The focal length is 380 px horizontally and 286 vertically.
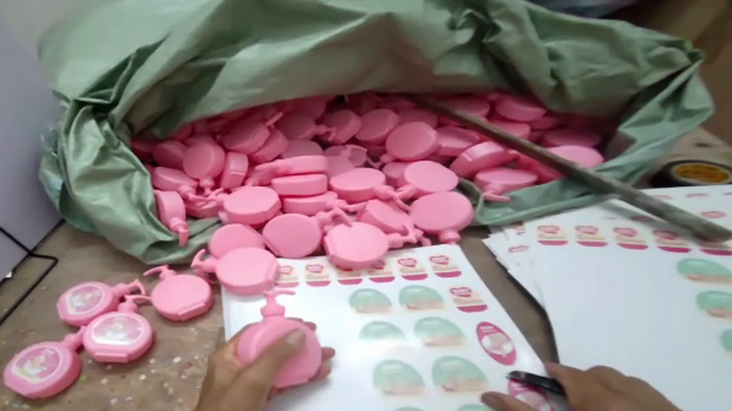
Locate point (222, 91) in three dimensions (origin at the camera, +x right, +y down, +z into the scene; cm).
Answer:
(-16.0, -17.1, 42.8)

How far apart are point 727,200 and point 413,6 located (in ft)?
1.445

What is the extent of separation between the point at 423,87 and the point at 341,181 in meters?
0.193

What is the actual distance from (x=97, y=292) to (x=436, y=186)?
432mm

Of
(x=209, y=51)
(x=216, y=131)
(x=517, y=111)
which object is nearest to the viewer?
(x=209, y=51)

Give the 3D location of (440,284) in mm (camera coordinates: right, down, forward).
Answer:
(70, 108, 416)

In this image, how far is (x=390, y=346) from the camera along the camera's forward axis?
345mm

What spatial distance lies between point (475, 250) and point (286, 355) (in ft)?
1.017

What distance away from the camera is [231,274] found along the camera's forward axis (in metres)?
0.364

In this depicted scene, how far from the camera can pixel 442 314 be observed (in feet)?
1.254

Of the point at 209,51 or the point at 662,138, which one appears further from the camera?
the point at 662,138

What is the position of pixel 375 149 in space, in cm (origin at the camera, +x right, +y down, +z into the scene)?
(0.6, -10.8, 62.4)

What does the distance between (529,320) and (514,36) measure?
1.354 ft

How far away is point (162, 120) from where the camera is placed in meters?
0.482

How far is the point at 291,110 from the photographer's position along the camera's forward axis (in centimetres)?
61.4

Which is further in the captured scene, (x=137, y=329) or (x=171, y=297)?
(x=171, y=297)

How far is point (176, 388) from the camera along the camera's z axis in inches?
11.70

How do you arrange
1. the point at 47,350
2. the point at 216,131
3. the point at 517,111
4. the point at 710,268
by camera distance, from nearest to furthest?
the point at 47,350, the point at 710,268, the point at 216,131, the point at 517,111

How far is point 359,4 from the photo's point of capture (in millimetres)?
437

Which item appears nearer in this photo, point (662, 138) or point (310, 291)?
point (310, 291)

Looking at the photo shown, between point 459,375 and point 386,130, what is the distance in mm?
429

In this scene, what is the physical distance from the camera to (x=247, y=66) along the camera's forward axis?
423mm

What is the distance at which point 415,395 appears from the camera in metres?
0.312
